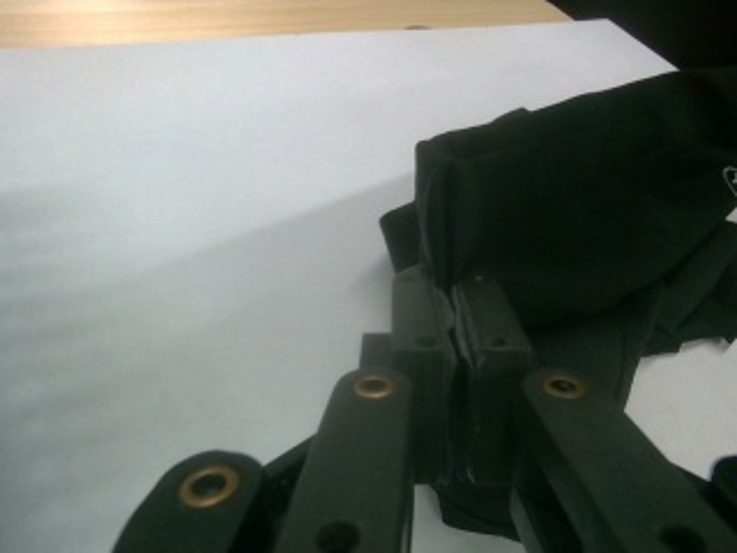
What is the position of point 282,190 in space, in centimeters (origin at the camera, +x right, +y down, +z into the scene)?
(-4.6, -4.6, 27.0)

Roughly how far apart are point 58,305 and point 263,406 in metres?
0.091

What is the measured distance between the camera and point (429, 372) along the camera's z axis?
0.080 meters

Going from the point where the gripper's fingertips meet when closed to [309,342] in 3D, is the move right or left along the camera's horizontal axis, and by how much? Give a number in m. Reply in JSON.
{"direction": "left", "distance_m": 0.040}

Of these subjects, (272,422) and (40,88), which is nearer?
(272,422)

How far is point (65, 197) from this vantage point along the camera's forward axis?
0.772ft

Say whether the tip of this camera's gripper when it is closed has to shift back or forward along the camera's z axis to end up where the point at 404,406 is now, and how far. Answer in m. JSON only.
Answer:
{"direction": "back", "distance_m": 0.045}

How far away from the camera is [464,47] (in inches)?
17.01

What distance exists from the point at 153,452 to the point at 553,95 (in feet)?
1.294

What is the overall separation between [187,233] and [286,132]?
3.89 inches

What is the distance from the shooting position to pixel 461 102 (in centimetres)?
37.1

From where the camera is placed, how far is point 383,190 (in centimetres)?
28.9

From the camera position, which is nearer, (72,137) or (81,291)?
(81,291)

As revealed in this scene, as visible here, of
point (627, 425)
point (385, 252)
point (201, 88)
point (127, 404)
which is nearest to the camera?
point (627, 425)

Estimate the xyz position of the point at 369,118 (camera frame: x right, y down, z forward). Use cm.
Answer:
(0.1, -10.4, 33.1)

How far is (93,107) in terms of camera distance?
10.95 inches

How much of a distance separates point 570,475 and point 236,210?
0.224 metres

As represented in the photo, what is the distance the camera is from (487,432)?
7.8 cm

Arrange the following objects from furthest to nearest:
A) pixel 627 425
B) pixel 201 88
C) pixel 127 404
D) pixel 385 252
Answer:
pixel 201 88
pixel 385 252
pixel 127 404
pixel 627 425

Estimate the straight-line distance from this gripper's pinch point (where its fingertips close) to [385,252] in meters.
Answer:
0.147

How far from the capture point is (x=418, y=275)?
0.399 ft

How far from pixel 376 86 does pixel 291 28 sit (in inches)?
4.72

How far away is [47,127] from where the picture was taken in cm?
26.0

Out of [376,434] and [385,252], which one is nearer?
[376,434]

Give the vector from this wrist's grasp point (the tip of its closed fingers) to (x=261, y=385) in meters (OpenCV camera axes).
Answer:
(-0.057, 0.035, 0.085)

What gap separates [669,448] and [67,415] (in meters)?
0.247

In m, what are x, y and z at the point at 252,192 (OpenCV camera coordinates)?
(-0.060, -0.044, 0.264)
